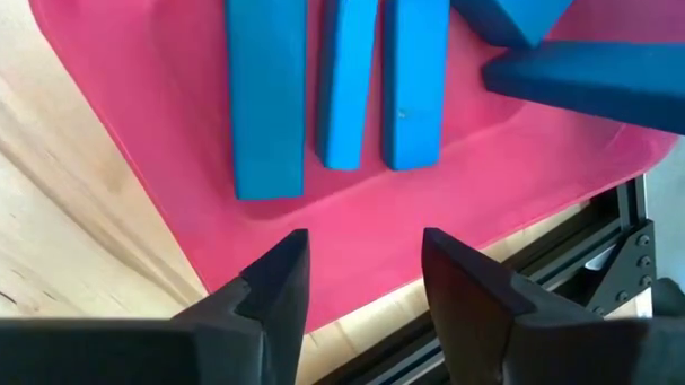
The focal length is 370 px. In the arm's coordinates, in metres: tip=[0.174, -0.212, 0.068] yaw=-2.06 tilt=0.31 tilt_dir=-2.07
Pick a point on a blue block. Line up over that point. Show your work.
Blue block: at (415, 10)
Going straight down, the gripper lands at: (306, 173)
Offset right in the picture ≈ 0.039 m
Offset up in the picture ≈ 0.068 m
Picture right, in the arm's axes = (cos(yaw), sin(yaw)) = (cos(-2.06), sin(-2.06)) = (-0.470, -0.883)
Picture up, in the arm's axes = (-sin(yaw), cos(yaw)) = (0.883, -0.470)
Move = offset right × picture right + offset up × picture up = 0.039 × (-0.470, -0.883) + 0.068 × (0.883, -0.470) = (0.042, -0.066) m
New position = tip + move = (0.174, -0.212) + (0.042, -0.066) = (0.216, -0.278) m
Length of the move = √(0.042² + (-0.066)²) = 0.078 m
Lined up to begin with (within 0.02 m)? 0.078 ≥ 0.02, so no
